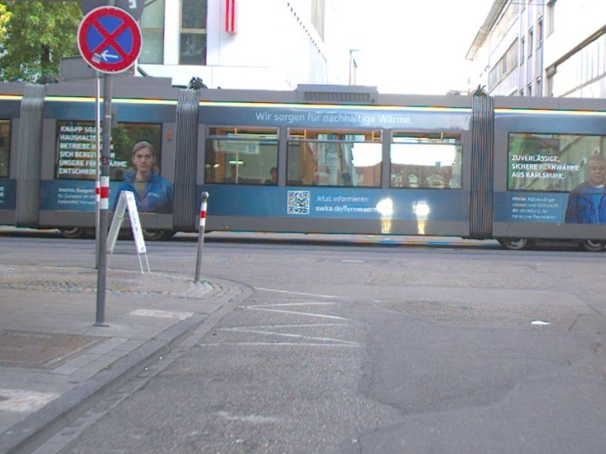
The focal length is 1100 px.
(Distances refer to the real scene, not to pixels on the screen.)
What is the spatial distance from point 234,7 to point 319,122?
10971mm

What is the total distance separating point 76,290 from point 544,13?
143 feet

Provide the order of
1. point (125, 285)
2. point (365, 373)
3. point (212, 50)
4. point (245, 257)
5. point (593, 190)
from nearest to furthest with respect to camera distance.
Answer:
point (365, 373)
point (125, 285)
point (245, 257)
point (593, 190)
point (212, 50)

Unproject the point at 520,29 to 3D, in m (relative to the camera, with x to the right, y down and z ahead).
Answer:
(13.18, -11.39, 65.60)

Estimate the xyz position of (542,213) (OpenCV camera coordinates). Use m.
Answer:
(5.29, -0.28, 24.09)

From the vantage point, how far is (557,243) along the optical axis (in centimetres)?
2437

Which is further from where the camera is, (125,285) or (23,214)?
(23,214)

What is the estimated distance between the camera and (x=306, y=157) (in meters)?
24.6

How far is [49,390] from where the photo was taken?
795 cm

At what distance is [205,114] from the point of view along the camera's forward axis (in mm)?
24892

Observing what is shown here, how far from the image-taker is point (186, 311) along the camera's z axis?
12493 millimetres

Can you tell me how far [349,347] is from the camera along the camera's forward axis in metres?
10.3

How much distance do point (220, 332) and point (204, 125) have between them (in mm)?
13843

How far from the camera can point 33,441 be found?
21.5 ft

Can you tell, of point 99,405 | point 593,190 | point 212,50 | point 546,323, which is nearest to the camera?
point 99,405

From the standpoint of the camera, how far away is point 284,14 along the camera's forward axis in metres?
40.0

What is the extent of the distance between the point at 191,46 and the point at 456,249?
559 inches

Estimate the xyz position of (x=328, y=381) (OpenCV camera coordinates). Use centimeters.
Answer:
(20, 113, 853)

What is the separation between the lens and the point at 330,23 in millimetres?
62454

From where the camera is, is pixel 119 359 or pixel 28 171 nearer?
pixel 119 359

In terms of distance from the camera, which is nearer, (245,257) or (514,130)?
(245,257)

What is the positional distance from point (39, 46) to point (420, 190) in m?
12.0

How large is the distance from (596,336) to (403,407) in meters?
4.26
